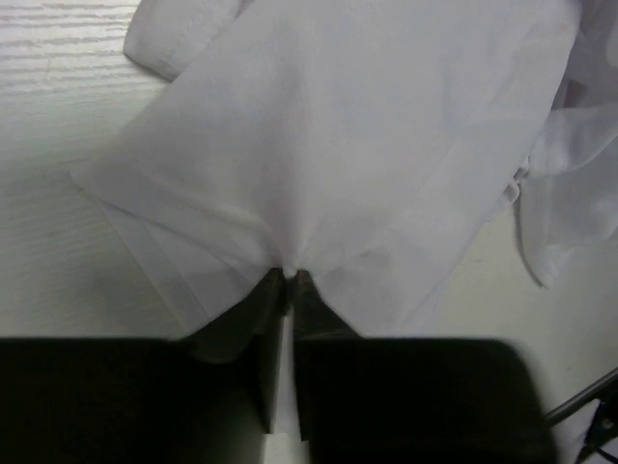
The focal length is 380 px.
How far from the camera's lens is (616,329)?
36.8cm

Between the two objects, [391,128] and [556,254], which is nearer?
[391,128]

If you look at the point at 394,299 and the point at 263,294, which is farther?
the point at 394,299

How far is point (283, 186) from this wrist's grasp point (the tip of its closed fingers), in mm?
36

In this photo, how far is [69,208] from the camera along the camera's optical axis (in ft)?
0.437

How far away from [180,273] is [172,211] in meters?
0.029

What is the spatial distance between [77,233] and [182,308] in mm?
51

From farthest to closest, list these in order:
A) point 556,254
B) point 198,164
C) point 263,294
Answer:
point 556,254 > point 198,164 > point 263,294

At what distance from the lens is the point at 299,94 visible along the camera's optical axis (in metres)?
0.128

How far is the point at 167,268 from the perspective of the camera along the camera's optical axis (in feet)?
0.508

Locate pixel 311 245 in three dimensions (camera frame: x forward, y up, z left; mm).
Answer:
(145, -4, -4)

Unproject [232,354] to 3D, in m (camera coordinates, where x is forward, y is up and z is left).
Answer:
(0.068, -0.021, 0.012)

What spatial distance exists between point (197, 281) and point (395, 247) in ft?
0.274

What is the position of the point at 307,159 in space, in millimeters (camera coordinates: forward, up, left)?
(135, 27, -2)

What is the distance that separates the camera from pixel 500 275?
257mm

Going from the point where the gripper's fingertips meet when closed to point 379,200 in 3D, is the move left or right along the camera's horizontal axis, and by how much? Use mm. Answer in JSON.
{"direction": "right", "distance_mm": 34}

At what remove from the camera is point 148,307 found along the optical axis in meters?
0.156

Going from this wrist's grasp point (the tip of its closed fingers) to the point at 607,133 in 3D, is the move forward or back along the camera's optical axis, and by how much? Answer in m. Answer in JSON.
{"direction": "forward", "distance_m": 0.019}

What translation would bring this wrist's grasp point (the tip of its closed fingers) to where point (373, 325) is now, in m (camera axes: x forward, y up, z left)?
(0.008, -0.020, -0.035)

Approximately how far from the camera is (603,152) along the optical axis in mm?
183

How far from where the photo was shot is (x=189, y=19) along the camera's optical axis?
12.3 centimetres

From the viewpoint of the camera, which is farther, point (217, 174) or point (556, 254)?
point (556, 254)

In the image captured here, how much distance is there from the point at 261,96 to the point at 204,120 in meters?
0.022

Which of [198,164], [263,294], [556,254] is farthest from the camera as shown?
[556,254]

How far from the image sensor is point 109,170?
133 mm

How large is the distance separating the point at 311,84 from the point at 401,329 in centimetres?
10.4

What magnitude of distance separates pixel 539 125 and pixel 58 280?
0.206 m
